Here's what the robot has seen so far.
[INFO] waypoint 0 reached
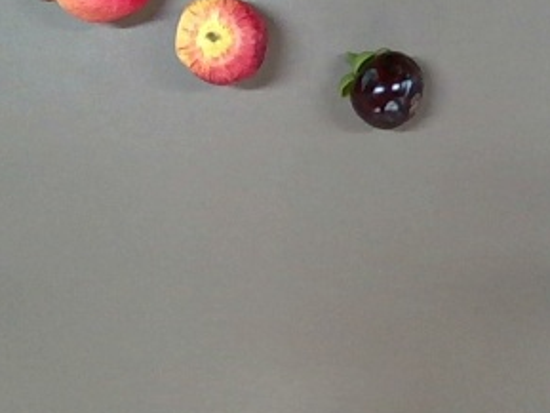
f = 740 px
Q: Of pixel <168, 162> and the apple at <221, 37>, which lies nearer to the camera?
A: The apple at <221, 37>.
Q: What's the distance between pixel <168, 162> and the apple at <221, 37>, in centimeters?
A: 13.7 cm.
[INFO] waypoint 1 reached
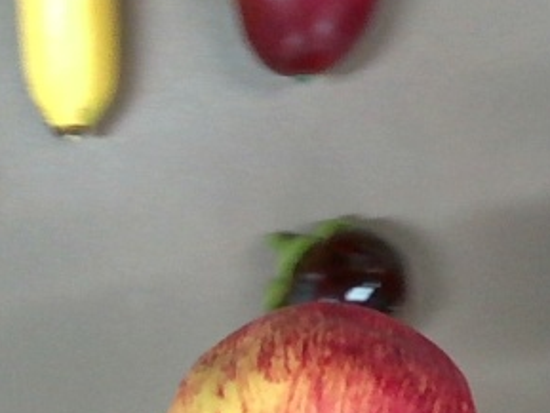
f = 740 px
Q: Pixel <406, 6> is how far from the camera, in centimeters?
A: 33.4 cm.
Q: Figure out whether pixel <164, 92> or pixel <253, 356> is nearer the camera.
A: Pixel <253, 356>.
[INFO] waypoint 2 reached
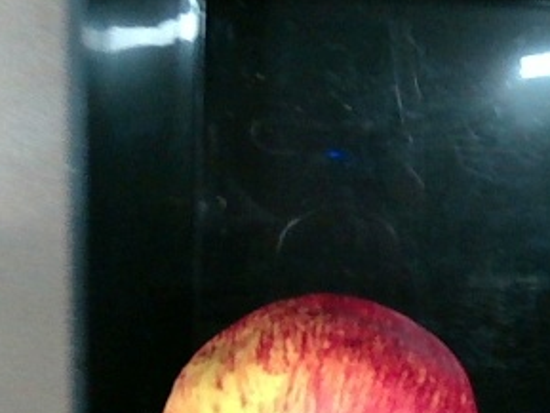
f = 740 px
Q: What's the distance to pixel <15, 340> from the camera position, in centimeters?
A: 28.5 cm.
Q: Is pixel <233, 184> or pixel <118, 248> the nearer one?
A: Pixel <118, 248>.
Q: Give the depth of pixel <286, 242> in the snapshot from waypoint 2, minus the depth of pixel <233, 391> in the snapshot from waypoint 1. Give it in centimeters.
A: 13.4 cm.
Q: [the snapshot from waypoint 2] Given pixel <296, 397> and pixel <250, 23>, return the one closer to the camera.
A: Pixel <296, 397>.
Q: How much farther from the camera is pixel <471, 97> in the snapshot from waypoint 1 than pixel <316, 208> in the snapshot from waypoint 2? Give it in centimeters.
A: 6.9 cm.
